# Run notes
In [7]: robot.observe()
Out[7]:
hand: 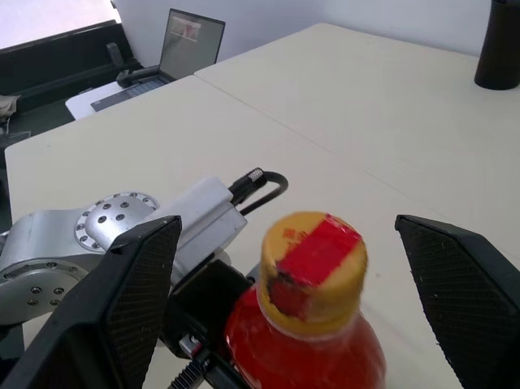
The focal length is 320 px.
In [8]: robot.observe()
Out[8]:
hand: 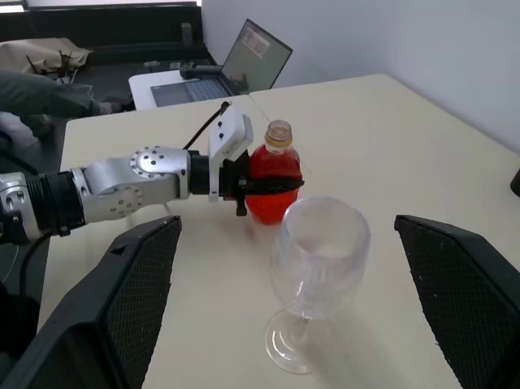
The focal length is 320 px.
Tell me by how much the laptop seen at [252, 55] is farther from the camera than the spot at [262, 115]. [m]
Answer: 0.348 m
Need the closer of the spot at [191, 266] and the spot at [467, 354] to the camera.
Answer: The spot at [467, 354]
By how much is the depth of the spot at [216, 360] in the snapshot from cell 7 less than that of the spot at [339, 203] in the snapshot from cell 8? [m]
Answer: 0.083 m
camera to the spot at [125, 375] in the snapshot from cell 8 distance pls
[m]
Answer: 0.063 m
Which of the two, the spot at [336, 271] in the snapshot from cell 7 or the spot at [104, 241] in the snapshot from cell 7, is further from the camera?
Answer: The spot at [104, 241] in the snapshot from cell 7
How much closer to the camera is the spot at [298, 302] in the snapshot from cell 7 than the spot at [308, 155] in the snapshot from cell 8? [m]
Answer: 0.516 m
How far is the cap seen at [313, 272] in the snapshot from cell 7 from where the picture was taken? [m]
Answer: 0.077 m
